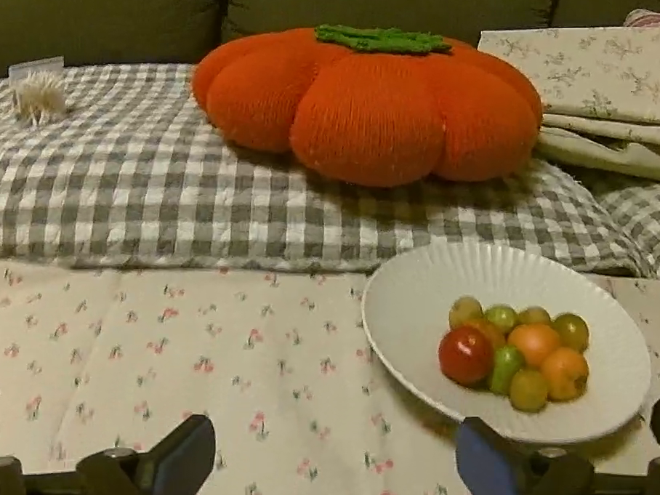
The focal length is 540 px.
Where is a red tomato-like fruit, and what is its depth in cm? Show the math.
Position in the image: (466, 349)
Edge pixels: (466, 326), (466, 386)
Apparent size = 386 - 326 = 60 px
Physical size ≈ 3.9 cm
Depth = focal length * physical size / apparent size = 540 * 3.9 / 60 = 35.1 cm
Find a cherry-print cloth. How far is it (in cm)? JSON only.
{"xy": [46, 366], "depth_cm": 34.4}
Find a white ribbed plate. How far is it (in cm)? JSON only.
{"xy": [409, 294], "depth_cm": 40.4}
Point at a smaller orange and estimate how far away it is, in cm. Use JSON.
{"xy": [534, 339], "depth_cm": 35.4}
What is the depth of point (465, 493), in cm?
29.6
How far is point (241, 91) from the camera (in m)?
0.444
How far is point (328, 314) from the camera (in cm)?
41.6
